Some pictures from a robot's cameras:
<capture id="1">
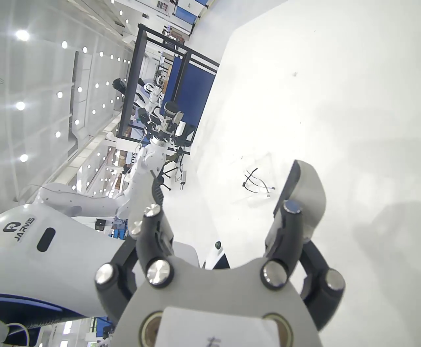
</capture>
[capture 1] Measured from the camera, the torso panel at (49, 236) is 0.4 meters away.
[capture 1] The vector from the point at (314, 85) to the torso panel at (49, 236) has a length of 0.7 meters.
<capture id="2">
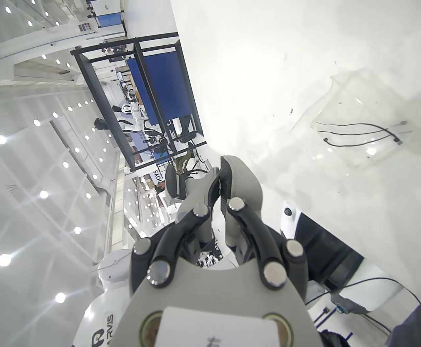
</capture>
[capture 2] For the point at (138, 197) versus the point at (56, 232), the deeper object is the point at (138, 197).
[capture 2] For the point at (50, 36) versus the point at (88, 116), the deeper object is the point at (88, 116).
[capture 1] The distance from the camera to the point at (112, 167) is 4.6 meters.
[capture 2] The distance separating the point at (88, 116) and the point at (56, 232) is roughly 3.2 meters.
